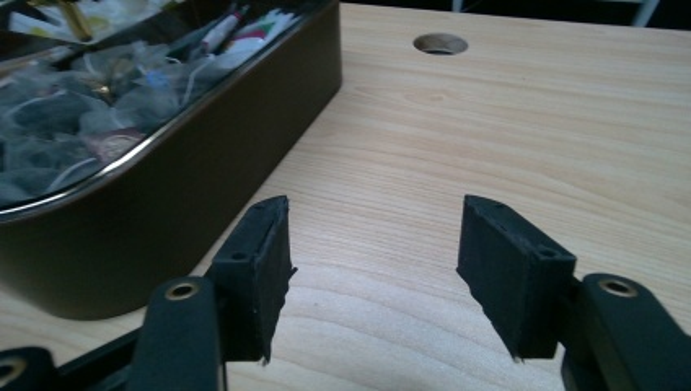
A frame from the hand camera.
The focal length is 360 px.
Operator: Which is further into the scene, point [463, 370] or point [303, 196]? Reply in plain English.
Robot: Of point [463, 370] and point [303, 196], the one with the larger depth is point [303, 196].
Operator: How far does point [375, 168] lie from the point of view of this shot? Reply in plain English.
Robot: The photo places point [375, 168] at a depth of 20.7 cm.
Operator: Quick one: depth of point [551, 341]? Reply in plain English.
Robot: In this image, the depth of point [551, 341] is roughly 7.1 cm.
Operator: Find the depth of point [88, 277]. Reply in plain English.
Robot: In this image, the depth of point [88, 277] is roughly 12.8 cm.
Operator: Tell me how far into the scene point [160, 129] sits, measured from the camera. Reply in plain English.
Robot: The camera is separated from point [160, 129] by 12.9 cm.
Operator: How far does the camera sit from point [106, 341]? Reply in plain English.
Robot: Point [106, 341] has a depth from the camera of 14.0 cm.
